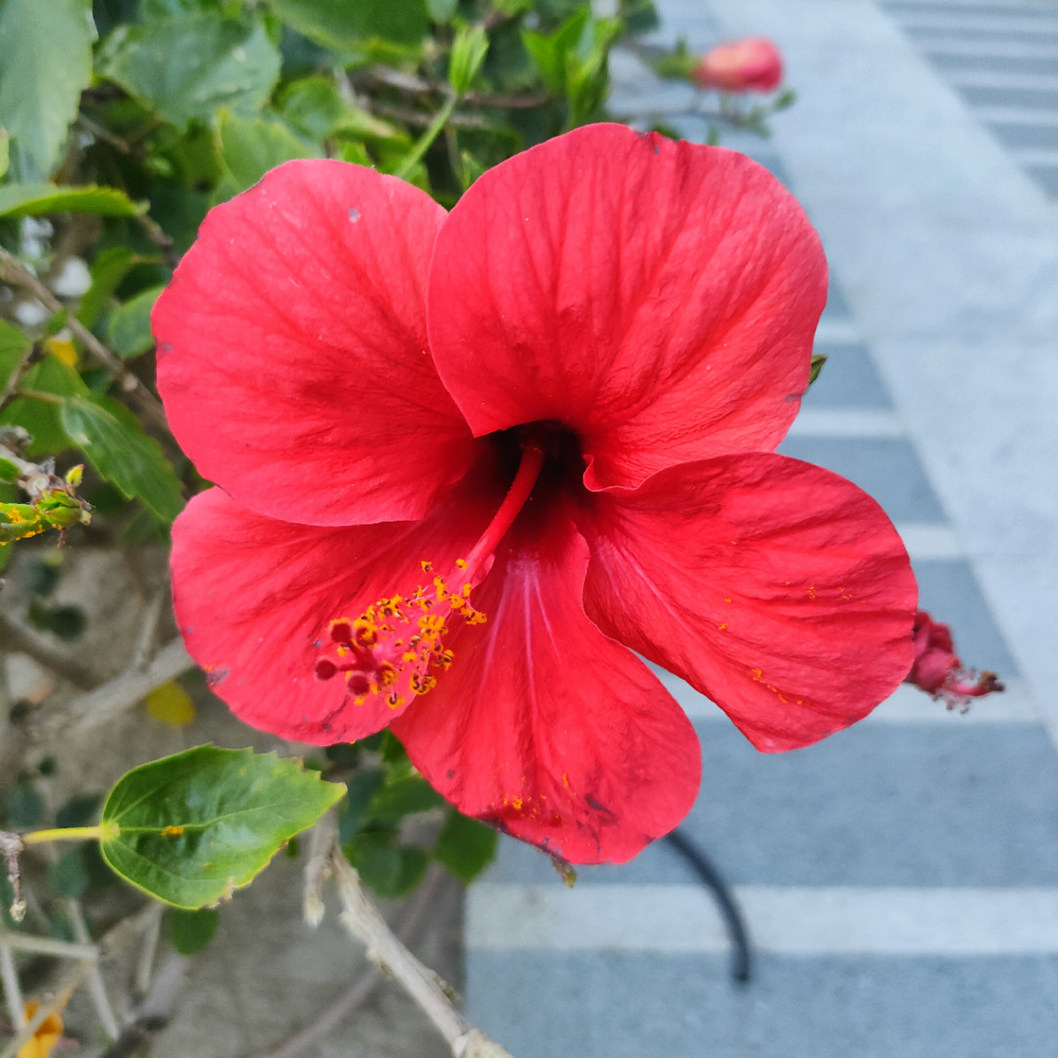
(1) Looking at the green leaf at (209, 820), how wide is it? Use cm. Just the number.
Solution: 2.5
(2) In this picture, how far from the camera is the green leaf at (209, 820)? Use cm. Just the number.
Solution: 19.0
